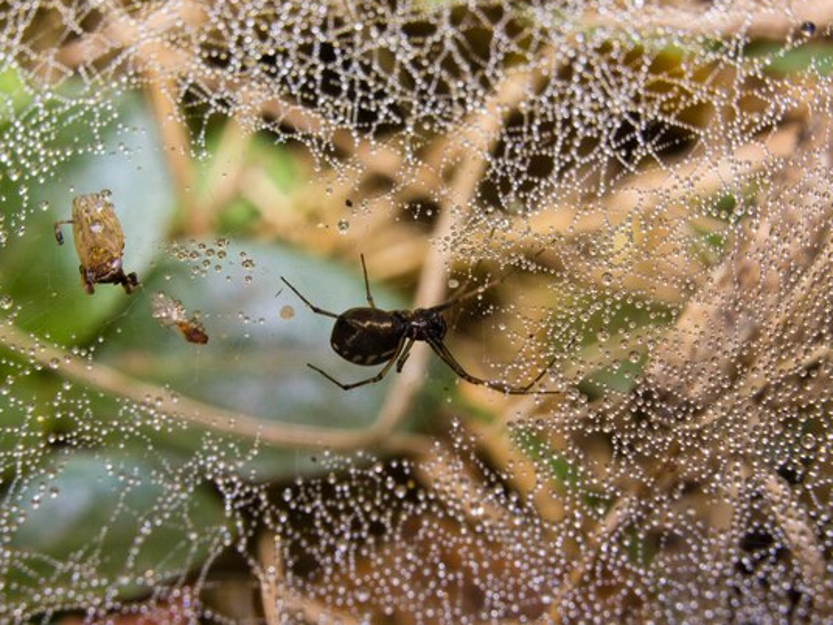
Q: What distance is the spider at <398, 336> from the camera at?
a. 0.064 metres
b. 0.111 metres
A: a.
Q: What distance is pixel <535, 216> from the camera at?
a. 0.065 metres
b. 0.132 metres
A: a.
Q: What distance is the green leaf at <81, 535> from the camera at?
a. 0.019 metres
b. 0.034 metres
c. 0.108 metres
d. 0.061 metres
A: d.
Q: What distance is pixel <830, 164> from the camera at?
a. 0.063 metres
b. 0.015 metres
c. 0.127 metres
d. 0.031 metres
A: a.
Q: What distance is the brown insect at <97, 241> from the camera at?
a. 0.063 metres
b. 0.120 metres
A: a.
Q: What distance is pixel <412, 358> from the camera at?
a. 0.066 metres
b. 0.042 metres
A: a.
